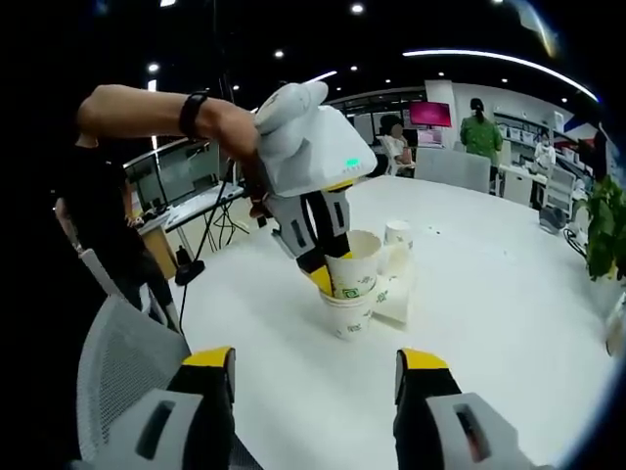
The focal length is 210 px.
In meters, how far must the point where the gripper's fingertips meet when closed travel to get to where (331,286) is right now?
0.107

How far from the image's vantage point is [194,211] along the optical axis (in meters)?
0.515

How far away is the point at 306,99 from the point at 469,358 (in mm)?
340

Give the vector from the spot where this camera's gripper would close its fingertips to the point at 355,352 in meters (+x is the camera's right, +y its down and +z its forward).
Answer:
(0.046, 0.083, 0.131)

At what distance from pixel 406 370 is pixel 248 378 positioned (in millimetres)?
244

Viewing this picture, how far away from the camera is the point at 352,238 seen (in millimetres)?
251

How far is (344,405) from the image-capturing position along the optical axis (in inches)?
7.59

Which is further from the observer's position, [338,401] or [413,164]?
[413,164]

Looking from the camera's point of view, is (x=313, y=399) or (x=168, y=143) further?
(x=168, y=143)

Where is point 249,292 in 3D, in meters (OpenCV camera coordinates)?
(-0.133, 0.083, 0.407)

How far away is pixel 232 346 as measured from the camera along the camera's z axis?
292 millimetres

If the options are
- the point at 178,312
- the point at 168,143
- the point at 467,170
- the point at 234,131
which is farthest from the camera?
the point at 168,143

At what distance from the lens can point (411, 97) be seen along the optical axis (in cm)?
347.1

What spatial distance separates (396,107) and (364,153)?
216.67 inches

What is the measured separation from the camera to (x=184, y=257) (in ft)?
5.890

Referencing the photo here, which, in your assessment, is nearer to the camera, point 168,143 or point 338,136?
point 338,136

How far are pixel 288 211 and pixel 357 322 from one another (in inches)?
6.50

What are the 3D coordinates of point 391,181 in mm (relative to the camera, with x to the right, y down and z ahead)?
(420, -383, 1015)

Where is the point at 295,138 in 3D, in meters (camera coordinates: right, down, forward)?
(-0.011, -0.067, 0.108)

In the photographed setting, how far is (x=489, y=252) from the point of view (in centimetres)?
37.7

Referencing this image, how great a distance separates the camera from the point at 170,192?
14.569ft

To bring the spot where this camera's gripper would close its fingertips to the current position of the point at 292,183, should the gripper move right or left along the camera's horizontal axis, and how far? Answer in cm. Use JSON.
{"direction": "left", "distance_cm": 2.5}

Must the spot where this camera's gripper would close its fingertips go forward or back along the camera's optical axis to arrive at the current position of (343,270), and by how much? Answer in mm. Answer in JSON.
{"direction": "forward", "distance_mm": 85}

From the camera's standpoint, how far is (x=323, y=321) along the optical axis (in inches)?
12.47

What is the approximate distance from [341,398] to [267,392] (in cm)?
9.6

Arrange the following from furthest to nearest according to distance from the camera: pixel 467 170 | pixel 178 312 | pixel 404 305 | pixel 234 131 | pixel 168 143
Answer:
pixel 168 143
pixel 467 170
pixel 178 312
pixel 404 305
pixel 234 131

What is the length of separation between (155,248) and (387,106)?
5.475m
